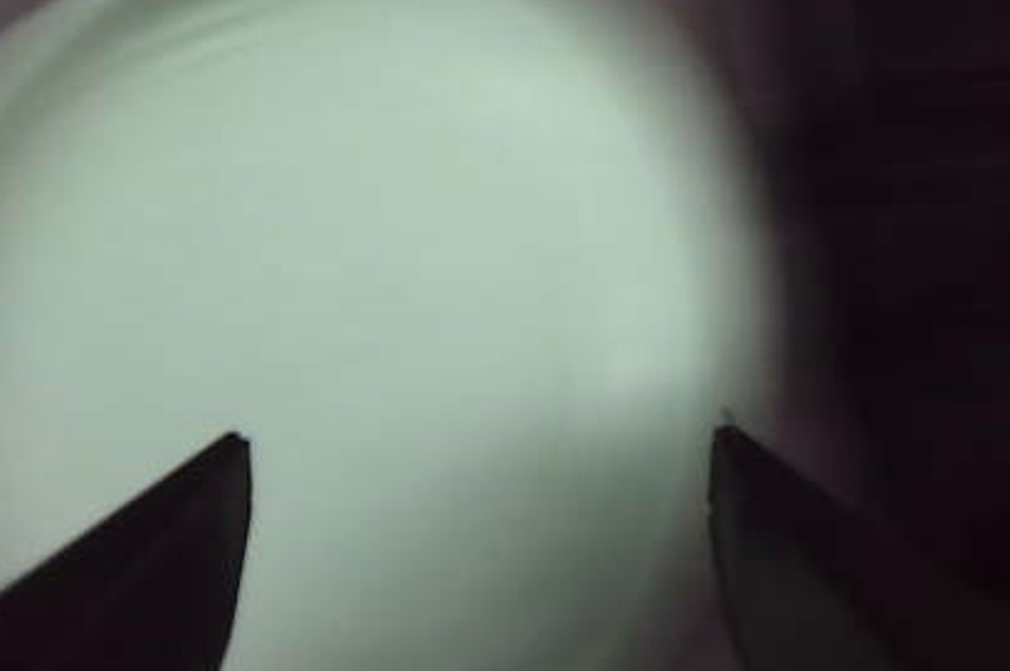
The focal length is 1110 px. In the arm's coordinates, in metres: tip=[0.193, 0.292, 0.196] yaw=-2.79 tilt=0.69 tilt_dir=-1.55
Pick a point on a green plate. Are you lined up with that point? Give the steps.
Green plate: pixel (356, 186)
Going straight down, the gripper lands at: (304, 492)
Gap right in the picture ≈ 0.008 m
Gap up in the picture ≈ 0.076 m
Picture right, in the arm's axes = (cos(yaw), sin(yaw)) = (cos(-2.79), sin(-2.79)) = (-0.939, -0.344)
Picture up, in the arm's axes = (-sin(yaw), cos(yaw)) = (0.344, -0.939)
Move = gap right · picture right + gap up · picture up = 0.008 · (-0.939, -0.344) + 0.076 · (0.344, -0.939) = (0.019, -0.074) m
Goal = tip + move = (0.193, 0.292) + (0.019, -0.074) = (0.212, 0.218) m
Distance to move = √(0.019² + (-0.074)²) = 0.076 m
Lined up (within 0.02 m)? 0.076 ≥ 0.02, so no
